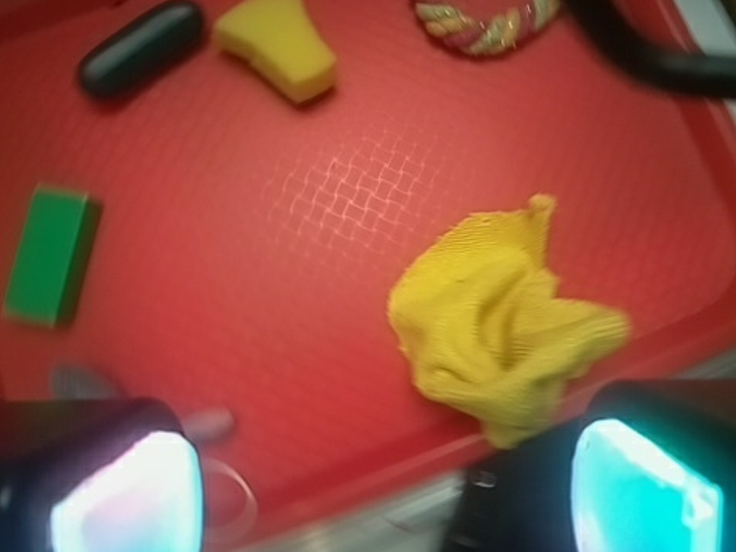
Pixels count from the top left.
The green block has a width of 1.3 inches.
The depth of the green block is 9.6 inches.
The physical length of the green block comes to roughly 2.6 inches.
